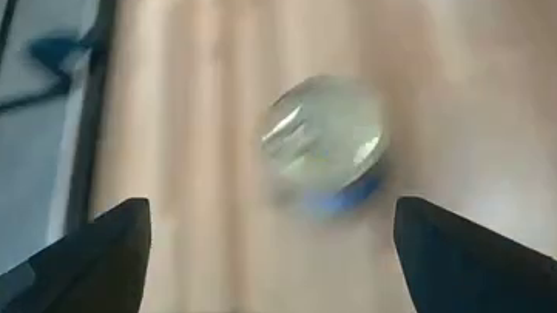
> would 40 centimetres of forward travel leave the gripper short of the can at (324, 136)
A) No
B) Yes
A
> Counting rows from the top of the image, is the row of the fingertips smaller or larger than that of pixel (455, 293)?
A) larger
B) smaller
B
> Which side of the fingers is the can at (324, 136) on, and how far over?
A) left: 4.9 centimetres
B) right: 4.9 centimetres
B
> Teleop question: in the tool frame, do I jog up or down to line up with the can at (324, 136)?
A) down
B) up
A
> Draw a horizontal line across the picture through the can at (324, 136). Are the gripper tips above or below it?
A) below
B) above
A
